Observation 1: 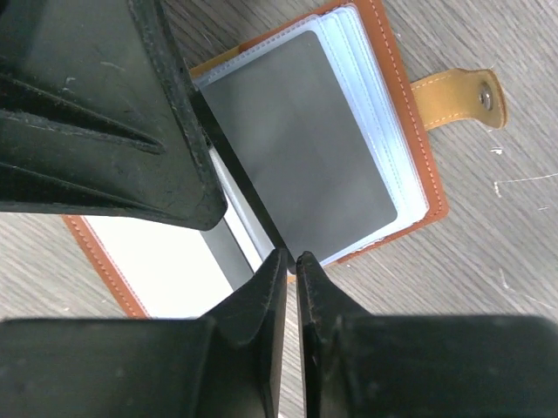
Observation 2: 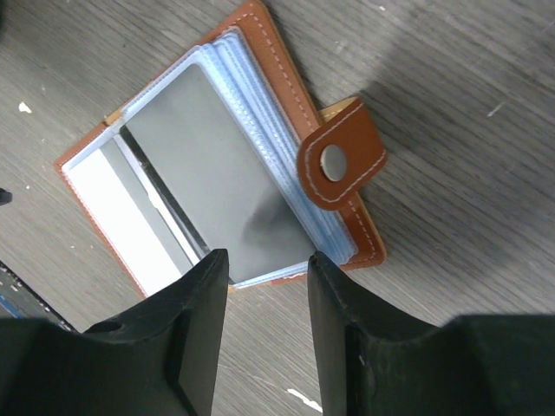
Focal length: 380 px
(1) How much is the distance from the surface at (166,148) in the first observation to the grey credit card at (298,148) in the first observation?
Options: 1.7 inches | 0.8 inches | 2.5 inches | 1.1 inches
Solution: 2.5 inches
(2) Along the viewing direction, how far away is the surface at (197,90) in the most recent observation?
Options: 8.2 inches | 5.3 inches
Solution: 5.3 inches
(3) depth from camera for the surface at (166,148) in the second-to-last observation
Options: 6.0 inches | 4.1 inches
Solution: 4.1 inches
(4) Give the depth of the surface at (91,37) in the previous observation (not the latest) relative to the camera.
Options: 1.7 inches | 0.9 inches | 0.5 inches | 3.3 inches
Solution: 3.3 inches
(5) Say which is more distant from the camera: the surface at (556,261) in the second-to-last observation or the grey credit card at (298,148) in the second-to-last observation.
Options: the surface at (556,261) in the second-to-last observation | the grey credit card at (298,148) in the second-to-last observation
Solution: the surface at (556,261) in the second-to-last observation
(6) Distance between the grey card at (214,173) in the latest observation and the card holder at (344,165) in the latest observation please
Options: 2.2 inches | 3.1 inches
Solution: 2.2 inches
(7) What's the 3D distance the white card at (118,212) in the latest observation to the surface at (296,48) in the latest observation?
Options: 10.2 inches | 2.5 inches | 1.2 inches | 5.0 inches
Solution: 5.0 inches
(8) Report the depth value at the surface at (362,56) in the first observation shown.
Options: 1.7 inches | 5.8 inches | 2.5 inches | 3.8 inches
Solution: 5.8 inches
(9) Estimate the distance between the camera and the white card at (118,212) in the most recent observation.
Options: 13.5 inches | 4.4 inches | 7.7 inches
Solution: 7.7 inches
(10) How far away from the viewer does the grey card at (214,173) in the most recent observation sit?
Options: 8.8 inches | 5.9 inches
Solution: 5.9 inches
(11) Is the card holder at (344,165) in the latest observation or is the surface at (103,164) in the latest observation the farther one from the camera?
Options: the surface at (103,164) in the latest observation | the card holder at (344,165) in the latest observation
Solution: the surface at (103,164) in the latest observation
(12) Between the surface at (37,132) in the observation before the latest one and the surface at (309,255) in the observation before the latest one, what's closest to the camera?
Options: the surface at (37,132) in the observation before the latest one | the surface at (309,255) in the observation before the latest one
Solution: the surface at (37,132) in the observation before the latest one
